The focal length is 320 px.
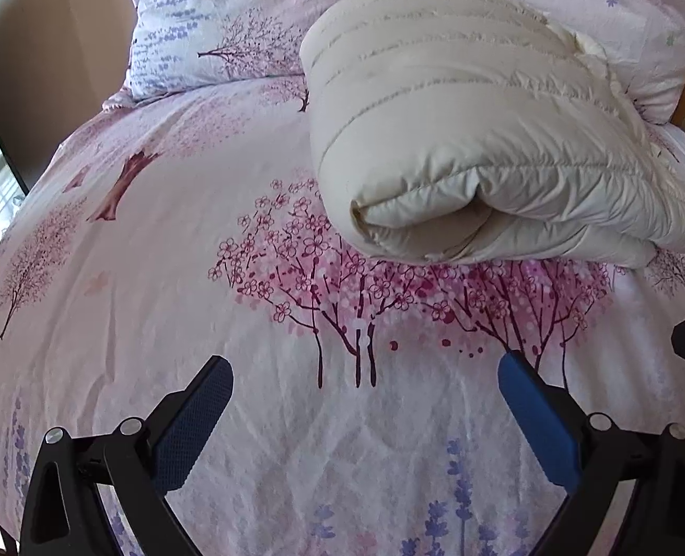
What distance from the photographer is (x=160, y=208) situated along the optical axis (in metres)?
0.208

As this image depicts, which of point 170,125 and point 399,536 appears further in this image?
point 170,125

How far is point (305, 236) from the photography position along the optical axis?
18.4cm

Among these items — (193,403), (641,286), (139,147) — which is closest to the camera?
(193,403)

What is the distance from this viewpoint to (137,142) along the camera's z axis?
0.894ft

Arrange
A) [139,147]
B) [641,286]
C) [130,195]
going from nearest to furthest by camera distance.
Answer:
[641,286] < [130,195] < [139,147]

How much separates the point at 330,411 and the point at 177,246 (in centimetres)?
13.8

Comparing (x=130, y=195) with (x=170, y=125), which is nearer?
(x=130, y=195)

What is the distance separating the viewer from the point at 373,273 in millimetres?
168

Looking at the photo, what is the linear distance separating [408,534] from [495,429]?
0.058m

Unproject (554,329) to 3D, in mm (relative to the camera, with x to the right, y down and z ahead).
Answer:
(110, 28, 140)

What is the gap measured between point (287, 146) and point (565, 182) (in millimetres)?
209

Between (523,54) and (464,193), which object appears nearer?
(464,193)

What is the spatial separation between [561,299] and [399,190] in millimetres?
125

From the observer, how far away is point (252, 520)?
0.321 ft

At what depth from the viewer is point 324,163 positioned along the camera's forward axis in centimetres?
11.8

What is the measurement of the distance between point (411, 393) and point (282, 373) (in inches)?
2.27

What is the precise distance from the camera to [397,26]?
139 mm

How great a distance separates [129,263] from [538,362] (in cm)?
24.7

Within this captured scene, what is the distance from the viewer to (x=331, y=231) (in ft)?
0.612

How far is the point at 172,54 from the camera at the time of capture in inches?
11.71

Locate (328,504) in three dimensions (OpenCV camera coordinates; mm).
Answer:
(-7, 88, 102)

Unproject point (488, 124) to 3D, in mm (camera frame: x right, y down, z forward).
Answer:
(48, -51, 90)
